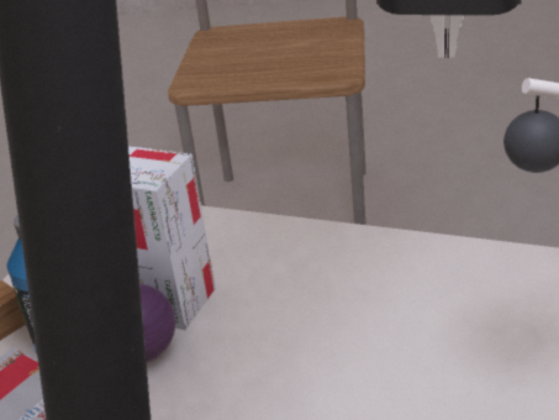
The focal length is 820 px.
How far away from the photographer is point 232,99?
5.807ft

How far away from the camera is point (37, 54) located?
10.50 inches

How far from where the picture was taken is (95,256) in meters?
0.298

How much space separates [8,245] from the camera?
7.164 feet

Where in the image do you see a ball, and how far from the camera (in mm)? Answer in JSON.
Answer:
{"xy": [537, 141], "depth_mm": 505}

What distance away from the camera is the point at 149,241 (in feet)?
2.319

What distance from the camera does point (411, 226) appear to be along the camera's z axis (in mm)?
2070

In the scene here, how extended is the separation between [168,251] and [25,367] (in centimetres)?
16.0

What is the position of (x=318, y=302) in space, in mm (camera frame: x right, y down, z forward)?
(37, 86, 770)

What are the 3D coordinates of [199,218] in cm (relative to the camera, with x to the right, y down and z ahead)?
(-7.4, 0.7, 74.8)

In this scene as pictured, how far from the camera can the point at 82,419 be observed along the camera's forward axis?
1.060ft

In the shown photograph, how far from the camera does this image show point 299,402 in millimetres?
668
